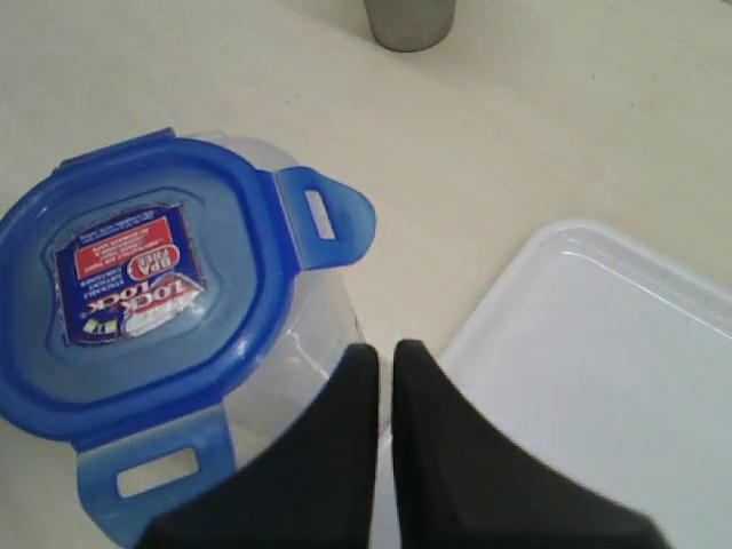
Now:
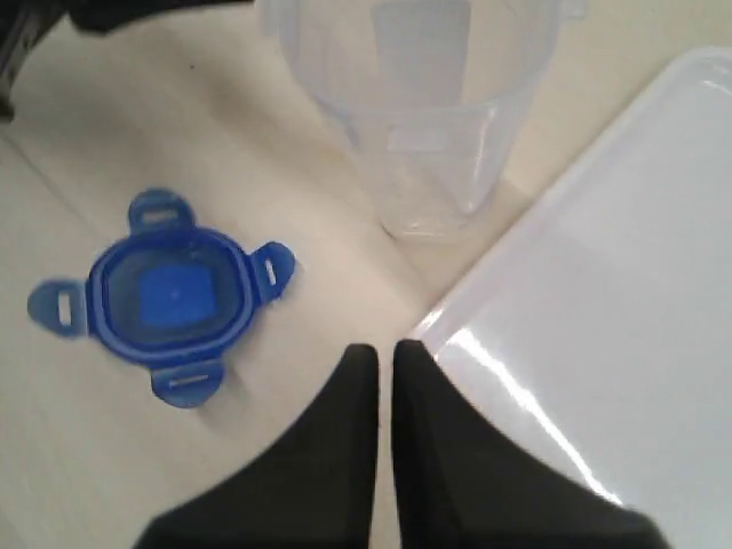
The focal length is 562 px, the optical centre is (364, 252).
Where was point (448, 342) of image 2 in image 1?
out of view
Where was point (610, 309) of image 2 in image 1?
hidden
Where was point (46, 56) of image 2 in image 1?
out of view
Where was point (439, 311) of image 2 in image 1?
hidden
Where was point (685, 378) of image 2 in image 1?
out of view
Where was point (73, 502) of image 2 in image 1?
out of view
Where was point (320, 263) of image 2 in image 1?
hidden
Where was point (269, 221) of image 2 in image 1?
hidden
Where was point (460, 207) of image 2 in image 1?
hidden
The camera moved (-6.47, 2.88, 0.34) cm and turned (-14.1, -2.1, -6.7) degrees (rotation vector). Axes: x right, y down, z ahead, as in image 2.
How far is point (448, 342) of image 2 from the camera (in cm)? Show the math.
Match in image 1: out of view, so can't triangulate
Estimated depth ≈ 29.6 cm
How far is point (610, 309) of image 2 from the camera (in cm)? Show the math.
Match in image 1: hidden, so can't triangulate
Estimated depth ≈ 29.4 cm
